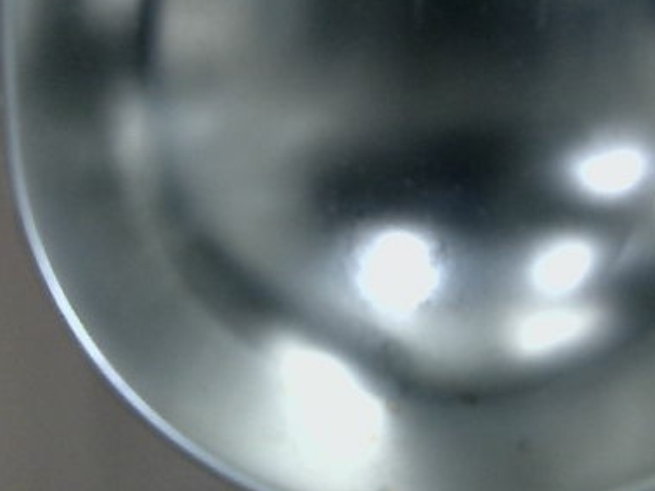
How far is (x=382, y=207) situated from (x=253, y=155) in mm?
18

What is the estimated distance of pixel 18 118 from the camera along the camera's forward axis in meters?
0.09

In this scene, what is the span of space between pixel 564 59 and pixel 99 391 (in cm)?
32.1

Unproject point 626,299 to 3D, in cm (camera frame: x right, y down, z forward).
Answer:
(3.6, 0.7, 9.7)

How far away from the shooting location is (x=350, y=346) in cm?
9.5

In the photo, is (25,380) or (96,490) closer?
(25,380)

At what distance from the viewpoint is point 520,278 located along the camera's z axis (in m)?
0.10

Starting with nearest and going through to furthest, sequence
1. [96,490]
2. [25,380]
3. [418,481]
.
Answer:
1. [418,481]
2. [25,380]
3. [96,490]

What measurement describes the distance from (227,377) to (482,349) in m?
0.03

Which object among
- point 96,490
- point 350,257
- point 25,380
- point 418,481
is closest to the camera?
point 418,481

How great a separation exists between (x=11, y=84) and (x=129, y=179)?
17 mm

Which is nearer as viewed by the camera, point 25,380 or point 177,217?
point 177,217

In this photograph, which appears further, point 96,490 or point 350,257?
point 96,490

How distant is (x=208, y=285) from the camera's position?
0.10 m

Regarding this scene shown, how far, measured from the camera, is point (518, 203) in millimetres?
101

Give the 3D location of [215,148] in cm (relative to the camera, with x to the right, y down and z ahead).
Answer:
(-1.4, -1.2, 10.1)

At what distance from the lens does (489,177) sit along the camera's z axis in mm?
101

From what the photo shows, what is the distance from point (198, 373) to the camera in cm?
8.7

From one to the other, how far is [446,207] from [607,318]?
24 mm

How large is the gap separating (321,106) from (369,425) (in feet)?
0.14

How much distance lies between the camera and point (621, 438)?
83mm

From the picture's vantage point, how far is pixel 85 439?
0.39 m

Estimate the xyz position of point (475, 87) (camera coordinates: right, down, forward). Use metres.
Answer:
(0.019, -0.020, 0.102)
